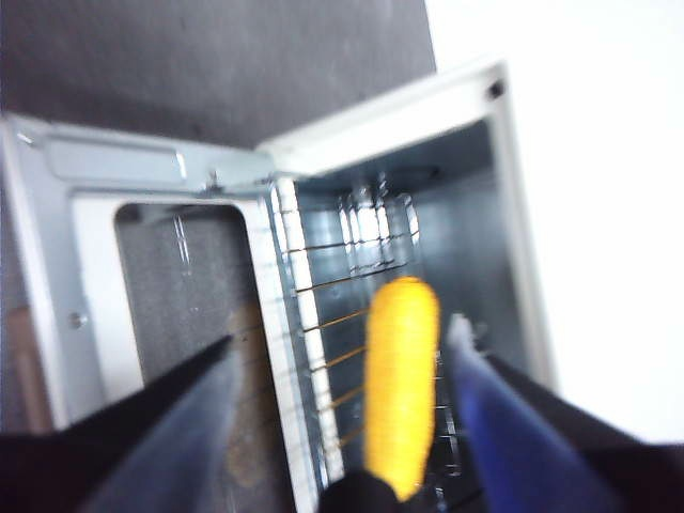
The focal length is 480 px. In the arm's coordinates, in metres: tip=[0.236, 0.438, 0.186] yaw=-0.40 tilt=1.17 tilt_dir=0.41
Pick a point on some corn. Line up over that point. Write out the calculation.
Corn: at (401, 386)
Spot straight below the gripper: (58, 375)
Offset right in the picture: about 0.160 m
Offset up in the picture: about 0.006 m (measured in the arm's xy plane; from this camera angle, the point appears below the landing spot)
Picture right, in the arm's axes = (cos(yaw), sin(yaw)) = (cos(-0.40), sin(-0.40)) = (0.921, -0.389)
Picture up, in the arm's axes = (-sin(yaw), cos(yaw)) = (0.389, 0.921)
Move = offset right * picture right + offset up * picture up = 0.160 * (0.921, -0.389) + 0.006 * (0.389, 0.921) = (0.150, -0.057) m
New position = tip + move = (0.236, 0.438) + (0.150, -0.057) = (0.386, 0.381) m
Distance to move = sqrt(0.150^2 + (-0.057)^2) = 0.160 m
Lined up before moving (within 0.02 m)? 0.160 >= 0.02, so no
